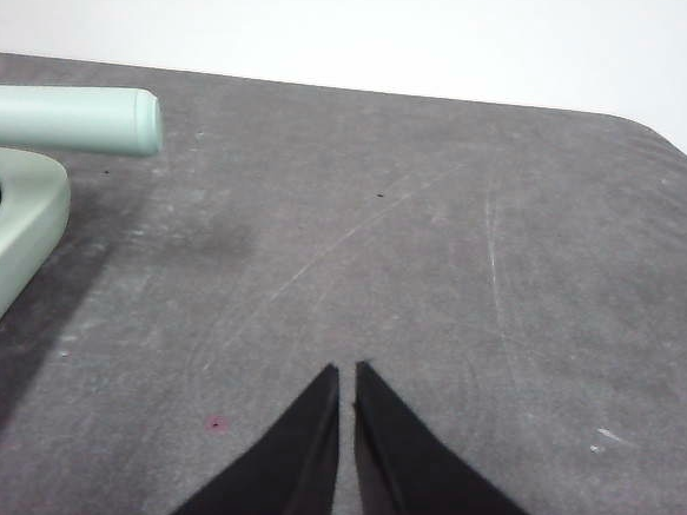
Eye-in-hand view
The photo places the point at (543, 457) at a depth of 25.4 cm.
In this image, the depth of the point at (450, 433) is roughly 26.0 cm.
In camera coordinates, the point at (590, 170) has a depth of 55.8 cm.
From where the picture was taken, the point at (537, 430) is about 26.7 cm away.
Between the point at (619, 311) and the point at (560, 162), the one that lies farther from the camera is the point at (560, 162).
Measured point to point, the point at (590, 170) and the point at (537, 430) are 37.8 cm apart.
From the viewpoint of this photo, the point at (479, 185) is 49.5 cm away.
